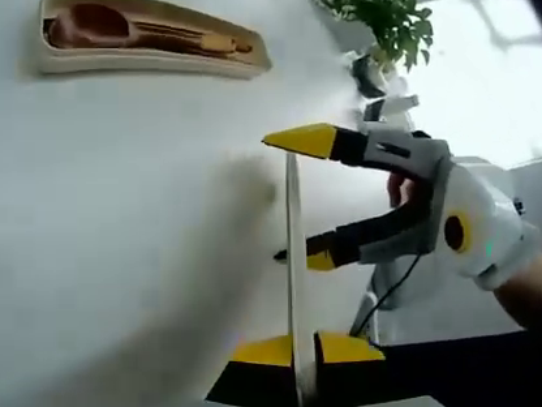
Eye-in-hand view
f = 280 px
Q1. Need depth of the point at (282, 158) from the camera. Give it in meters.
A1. 0.305

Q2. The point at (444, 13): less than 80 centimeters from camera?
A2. no

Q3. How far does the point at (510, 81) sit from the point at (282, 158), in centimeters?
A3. 257.3

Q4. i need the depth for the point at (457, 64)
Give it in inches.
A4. 69.4

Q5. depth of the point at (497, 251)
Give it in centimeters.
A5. 13.4

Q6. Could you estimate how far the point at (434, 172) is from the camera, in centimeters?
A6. 18.1

